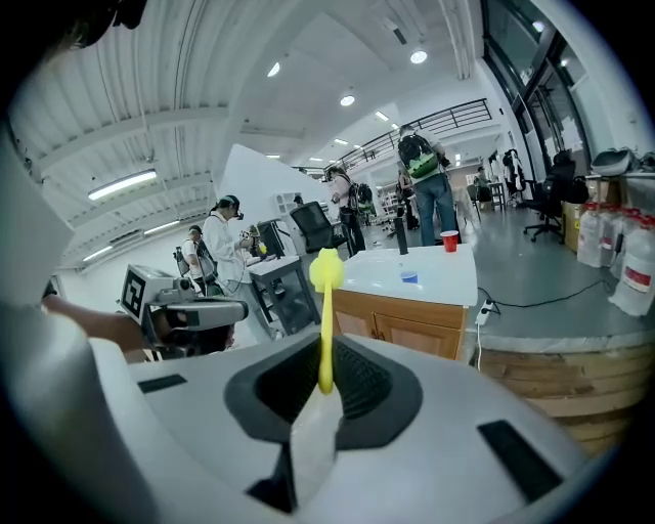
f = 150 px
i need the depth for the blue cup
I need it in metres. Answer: 0.53 meters.
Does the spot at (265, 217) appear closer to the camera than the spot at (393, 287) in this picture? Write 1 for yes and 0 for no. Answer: 0
